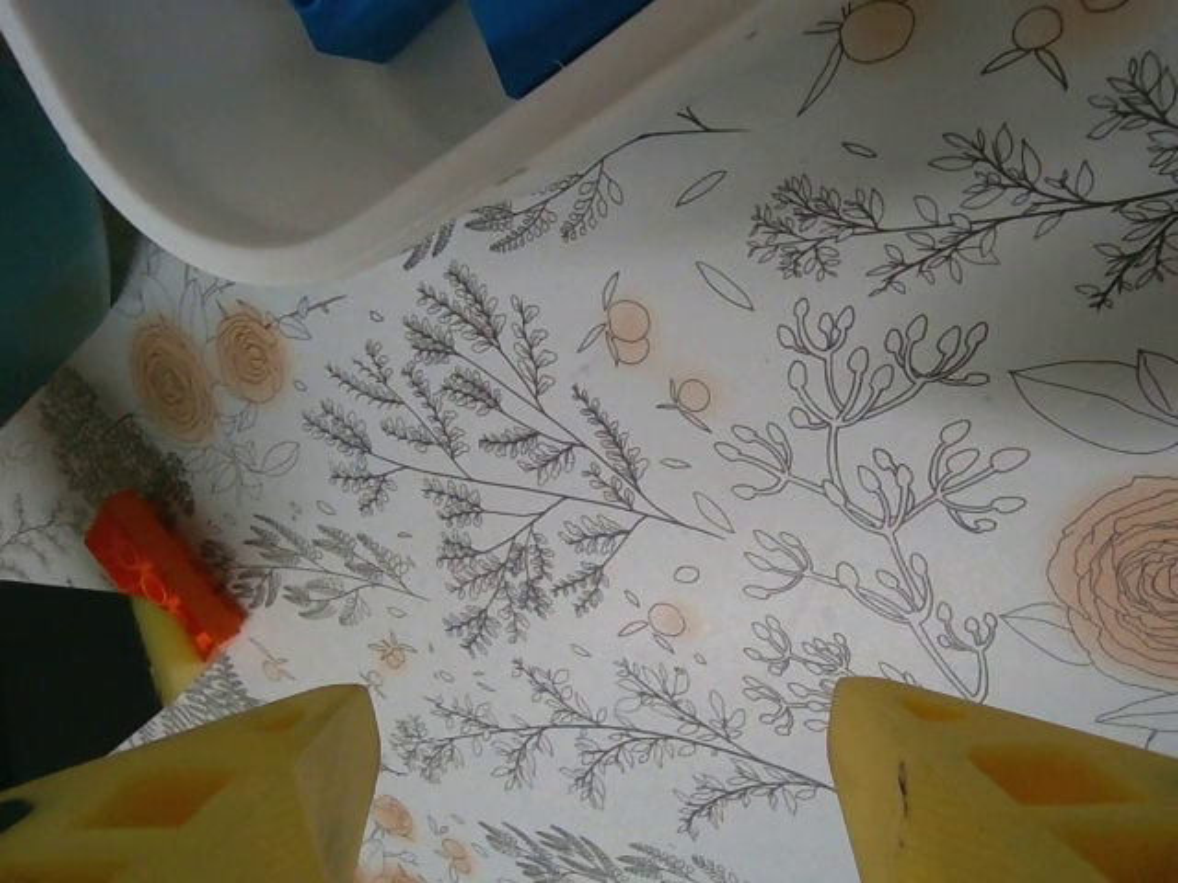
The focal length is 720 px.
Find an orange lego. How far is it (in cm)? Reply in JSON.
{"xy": [162, 571], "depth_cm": 23.6}
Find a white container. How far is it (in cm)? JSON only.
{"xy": [277, 166], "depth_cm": 12.2}
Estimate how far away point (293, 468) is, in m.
0.212
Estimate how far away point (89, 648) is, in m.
0.197
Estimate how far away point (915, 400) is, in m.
0.128
